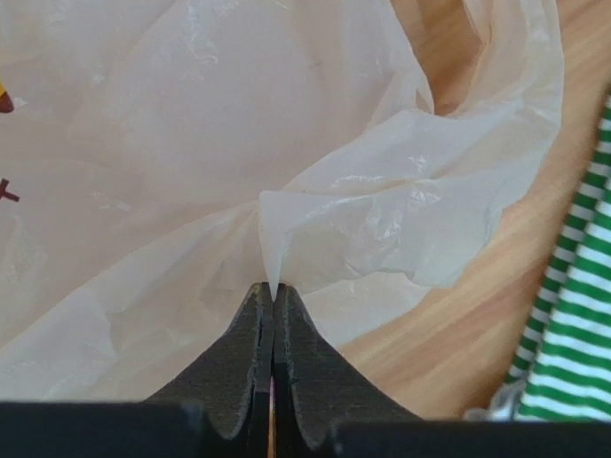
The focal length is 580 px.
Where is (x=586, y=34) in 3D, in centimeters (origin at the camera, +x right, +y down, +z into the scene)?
(11.1, -7.8, 23.4)

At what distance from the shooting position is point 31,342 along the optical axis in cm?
22.1

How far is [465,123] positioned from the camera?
167 mm

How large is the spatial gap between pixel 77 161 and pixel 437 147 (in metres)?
0.140

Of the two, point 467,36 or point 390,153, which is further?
point 467,36

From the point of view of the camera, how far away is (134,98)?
216 mm

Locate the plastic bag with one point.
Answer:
(368, 205)

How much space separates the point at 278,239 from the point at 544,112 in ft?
0.314

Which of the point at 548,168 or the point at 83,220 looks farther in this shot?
the point at 548,168

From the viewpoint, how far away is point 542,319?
0.842 ft

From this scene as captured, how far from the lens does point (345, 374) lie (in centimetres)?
9.1

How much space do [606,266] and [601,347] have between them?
0.038 meters

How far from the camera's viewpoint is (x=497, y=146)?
172 millimetres

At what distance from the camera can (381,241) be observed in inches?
6.15

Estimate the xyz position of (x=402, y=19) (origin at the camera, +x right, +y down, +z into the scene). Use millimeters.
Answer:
(37, -81, 225)

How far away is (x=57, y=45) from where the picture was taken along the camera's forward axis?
0.211 m

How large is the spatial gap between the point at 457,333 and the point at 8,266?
0.193m
